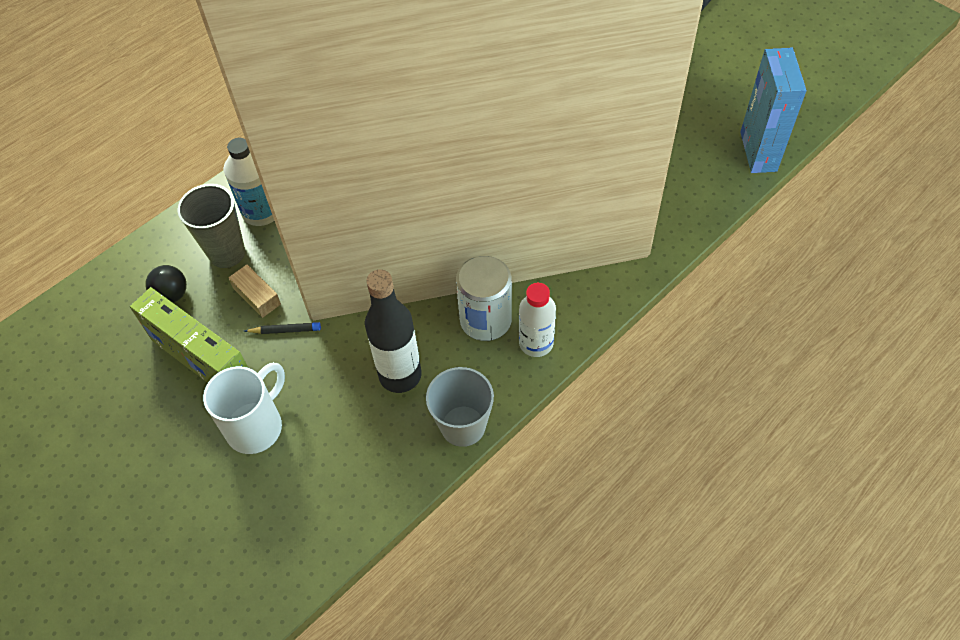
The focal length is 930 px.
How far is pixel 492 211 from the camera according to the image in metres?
1.212

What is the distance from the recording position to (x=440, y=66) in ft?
3.237

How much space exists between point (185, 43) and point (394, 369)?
82.49 inches

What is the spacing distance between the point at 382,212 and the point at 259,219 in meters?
0.331

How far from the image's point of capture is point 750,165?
1.456m

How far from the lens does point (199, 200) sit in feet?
4.414

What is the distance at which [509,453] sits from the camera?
214.6 centimetres

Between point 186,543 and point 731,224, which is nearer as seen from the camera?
point 186,543

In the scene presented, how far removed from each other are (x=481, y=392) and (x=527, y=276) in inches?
8.88

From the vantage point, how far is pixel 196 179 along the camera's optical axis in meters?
2.615

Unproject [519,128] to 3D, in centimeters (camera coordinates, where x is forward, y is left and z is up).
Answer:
(109.1, -4.6, 22.5)

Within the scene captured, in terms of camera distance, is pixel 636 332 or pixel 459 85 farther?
pixel 636 332

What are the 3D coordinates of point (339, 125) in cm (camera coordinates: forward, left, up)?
(102.8, 15.5, 21.5)

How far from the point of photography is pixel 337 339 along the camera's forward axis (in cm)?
132.1

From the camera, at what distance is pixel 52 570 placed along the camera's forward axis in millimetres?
1158

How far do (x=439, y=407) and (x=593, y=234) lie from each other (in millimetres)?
326

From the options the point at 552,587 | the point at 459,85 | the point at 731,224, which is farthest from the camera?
the point at 552,587
